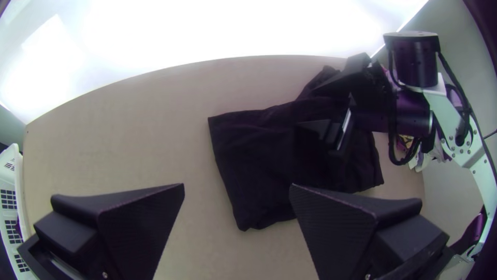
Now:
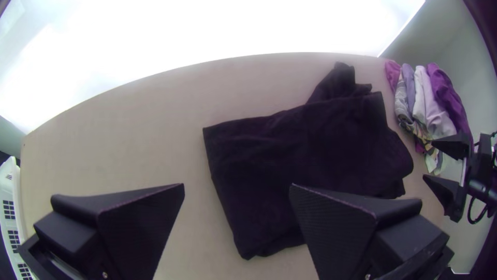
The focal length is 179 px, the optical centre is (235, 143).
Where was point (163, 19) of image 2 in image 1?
[168, 17]
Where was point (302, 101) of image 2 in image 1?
[292, 98]
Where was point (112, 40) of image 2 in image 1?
[118, 34]
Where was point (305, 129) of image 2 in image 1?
[294, 121]
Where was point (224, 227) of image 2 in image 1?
[225, 202]
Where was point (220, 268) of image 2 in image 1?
[220, 240]
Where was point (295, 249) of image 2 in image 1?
[285, 223]
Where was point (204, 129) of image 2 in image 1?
[209, 118]
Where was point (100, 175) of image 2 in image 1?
[111, 158]
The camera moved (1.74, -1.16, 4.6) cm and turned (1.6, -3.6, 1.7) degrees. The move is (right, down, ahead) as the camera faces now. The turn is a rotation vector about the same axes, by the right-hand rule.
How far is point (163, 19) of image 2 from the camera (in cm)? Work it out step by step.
Same point in image 1: (168, 17)
Lens distortion: too large to triangulate
Depth: about 36.6 cm
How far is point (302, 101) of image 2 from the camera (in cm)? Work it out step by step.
Same point in image 1: (292, 98)
Lens distortion: small
With the camera's turn undone = (292, 98) rotated by (-1.6, 3.6, -1.7) degrees = (303, 100)
Disparity in x = 303 - 302 = 1 px, too small to triangulate
Depth: about 28.5 cm
